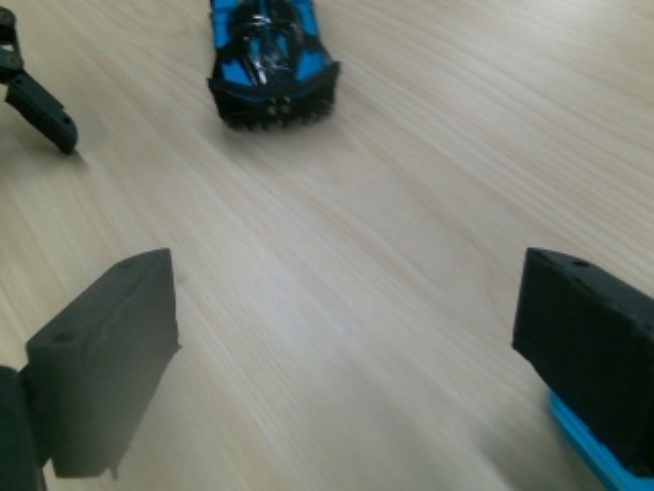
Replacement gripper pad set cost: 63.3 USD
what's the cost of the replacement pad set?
63.3 USD
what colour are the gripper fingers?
The gripper fingers are black or very dark grey.
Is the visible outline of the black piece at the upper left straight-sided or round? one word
Straight-sided
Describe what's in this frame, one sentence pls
Two dark gripper jaws are open over a light wood-grain surface, with a blue and black bristly-edged object at the top, part of a black jointed item at upper left and a blue edge at lower right.
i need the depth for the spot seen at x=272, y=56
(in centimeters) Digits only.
23.5
